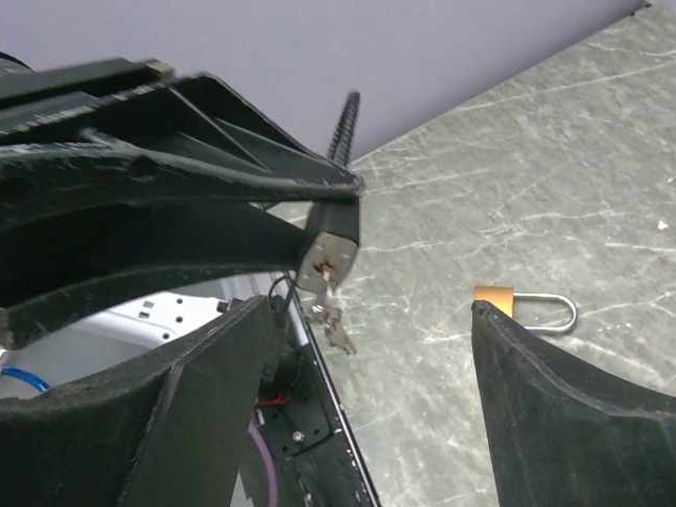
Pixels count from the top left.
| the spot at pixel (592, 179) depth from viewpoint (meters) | 0.56 |
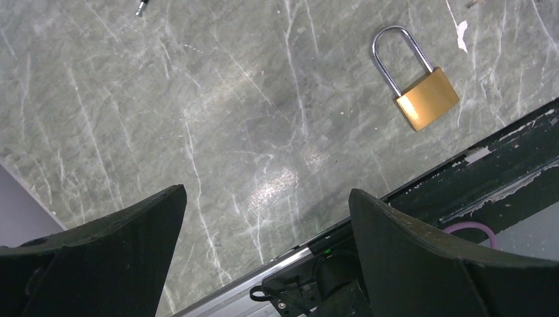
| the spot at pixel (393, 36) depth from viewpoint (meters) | 0.30 |
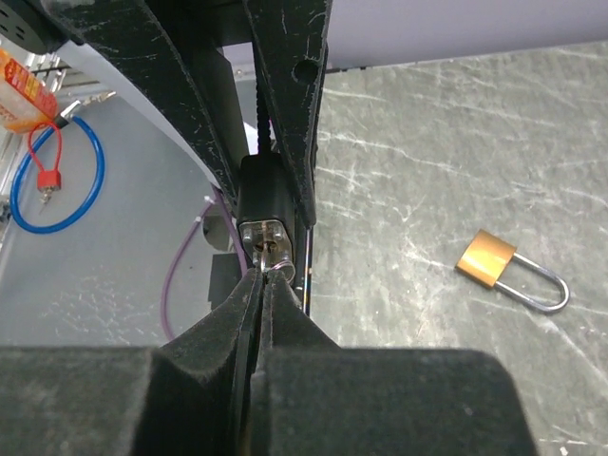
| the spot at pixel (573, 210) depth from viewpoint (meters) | 0.50 |
